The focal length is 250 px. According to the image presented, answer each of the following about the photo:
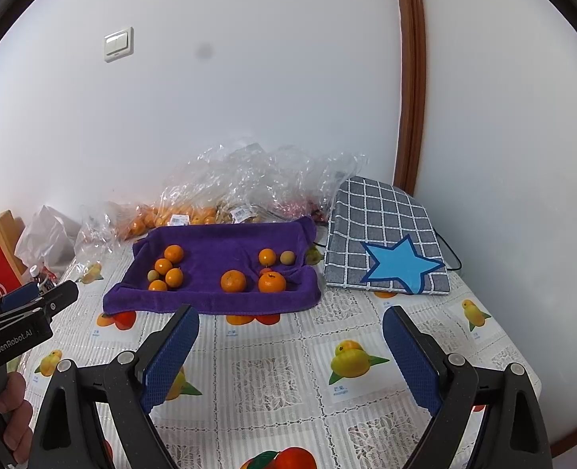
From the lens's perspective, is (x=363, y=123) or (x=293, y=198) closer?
(x=293, y=198)

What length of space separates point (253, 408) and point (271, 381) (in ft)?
0.144

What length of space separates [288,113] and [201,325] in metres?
0.538

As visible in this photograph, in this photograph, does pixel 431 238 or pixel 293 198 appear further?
pixel 293 198

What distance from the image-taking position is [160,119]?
0.530 m

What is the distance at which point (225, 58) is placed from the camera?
485 mm

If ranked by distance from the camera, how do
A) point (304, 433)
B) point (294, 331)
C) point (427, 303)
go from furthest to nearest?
point (427, 303) > point (294, 331) > point (304, 433)

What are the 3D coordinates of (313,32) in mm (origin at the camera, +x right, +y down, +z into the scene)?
(65, -530, 478)

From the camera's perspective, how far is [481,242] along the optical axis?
0.440 metres

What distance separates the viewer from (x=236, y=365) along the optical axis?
0.932ft

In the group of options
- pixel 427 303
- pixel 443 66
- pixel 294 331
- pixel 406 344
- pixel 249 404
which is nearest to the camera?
pixel 406 344

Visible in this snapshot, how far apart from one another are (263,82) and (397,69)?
39.7 cm

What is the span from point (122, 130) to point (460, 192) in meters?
0.904

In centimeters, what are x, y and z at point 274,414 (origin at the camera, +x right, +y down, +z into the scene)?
(-1.7, 20.7, 22.6)

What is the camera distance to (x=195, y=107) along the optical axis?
537mm

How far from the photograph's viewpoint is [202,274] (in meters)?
0.431

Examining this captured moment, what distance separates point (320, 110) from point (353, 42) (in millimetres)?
236

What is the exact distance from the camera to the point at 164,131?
0.548 m

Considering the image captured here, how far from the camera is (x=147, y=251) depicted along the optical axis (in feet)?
1.487

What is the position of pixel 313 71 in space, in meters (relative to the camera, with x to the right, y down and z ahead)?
(0.066, -0.429, 0.539)

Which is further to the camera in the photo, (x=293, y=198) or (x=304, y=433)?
(x=293, y=198)

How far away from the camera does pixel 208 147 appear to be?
1.956ft

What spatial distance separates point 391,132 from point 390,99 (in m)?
0.105
